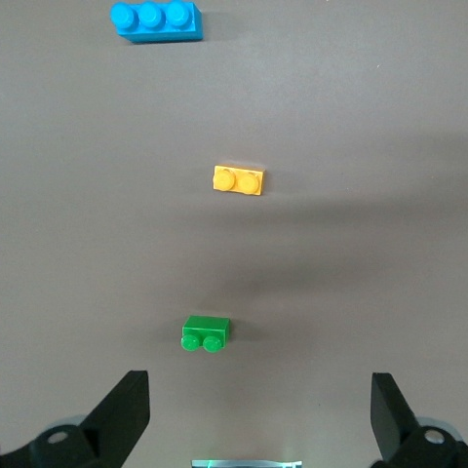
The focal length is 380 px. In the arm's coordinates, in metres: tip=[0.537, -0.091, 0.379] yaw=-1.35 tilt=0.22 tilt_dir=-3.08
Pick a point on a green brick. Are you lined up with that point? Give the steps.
Green brick: pixel (208, 331)
Going straight down, the gripper lands at: (287, 200)
Gap right in the picture ≈ -0.117 m
Gap up in the picture ≈ -0.184 m
Picture right, in the arm's axes = (cos(yaw), sin(yaw)) = (cos(-1.35), sin(-1.35)) = (0.219, -0.976)
Picture up, in the arm's axes = (-sin(yaw), cos(yaw)) = (0.976, 0.219)
Move = gap right × picture right + gap up × picture up = -0.117 × (0.219, -0.976) + (-0.184) × (0.976, 0.219) = (-0.205, 0.074) m
Goal = tip + move = (0.537, -0.091) + (-0.205, 0.074) = (0.332, -0.017) m
Length of the move = √((-0.205)² + 0.074²) = 0.218 m
Lined up (within 0.02 m)? 0.218 ≥ 0.02, so no
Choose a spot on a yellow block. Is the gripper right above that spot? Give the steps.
Yellow block: pixel (245, 180)
Going straight down, the gripper lands at: (287, 200)
Gap right in the picture ≈ -0.053 m
Gap up in the picture ≈ 0.035 m
Picture right, in the arm's axes = (cos(yaw), sin(yaw)) = (cos(-1.35), sin(-1.35)) = (0.219, -0.976)
Picture up, in the arm's axes = (-sin(yaw), cos(yaw)) = (0.976, 0.219)
Move = gap right × picture right + gap up × picture up = -0.053 × (0.219, -0.976) + 0.035 × (0.976, 0.219) = (0.023, 0.059) m
Goal = tip + move = (0.537, -0.091) + (0.023, 0.059) = (0.560, -0.032) m
Length of the move = √(0.023² + 0.059²) = 0.063 m
Lined up (within 0.02 m)? 0.063 ≥ 0.02, so no
